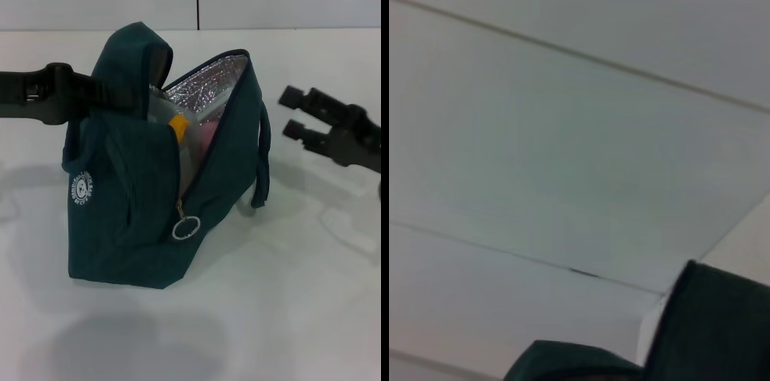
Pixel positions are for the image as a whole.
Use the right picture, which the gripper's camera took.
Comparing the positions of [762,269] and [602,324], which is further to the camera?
[602,324]

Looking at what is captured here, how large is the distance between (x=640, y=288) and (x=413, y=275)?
0.38m

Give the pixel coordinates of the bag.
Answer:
(734, 326)

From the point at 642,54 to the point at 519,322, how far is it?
632 mm

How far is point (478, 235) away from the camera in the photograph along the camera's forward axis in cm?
66.0

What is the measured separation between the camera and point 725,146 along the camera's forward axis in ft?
1.50

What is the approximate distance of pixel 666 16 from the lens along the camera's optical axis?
0.36 m

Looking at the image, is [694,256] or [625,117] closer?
[625,117]

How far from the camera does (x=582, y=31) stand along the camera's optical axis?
0.38 m

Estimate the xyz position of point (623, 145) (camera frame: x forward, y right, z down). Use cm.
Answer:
(47.7, 4.4, -4.4)

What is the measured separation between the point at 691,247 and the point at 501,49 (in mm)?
337

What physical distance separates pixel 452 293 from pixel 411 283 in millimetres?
74

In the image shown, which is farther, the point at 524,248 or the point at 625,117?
the point at 524,248

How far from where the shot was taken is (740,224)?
21.36 inches

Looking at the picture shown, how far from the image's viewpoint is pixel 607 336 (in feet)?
2.86

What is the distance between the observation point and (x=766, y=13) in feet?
1.15

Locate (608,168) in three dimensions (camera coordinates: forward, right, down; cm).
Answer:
(50.8, 3.1, -2.3)

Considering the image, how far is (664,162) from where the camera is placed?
1.600 feet
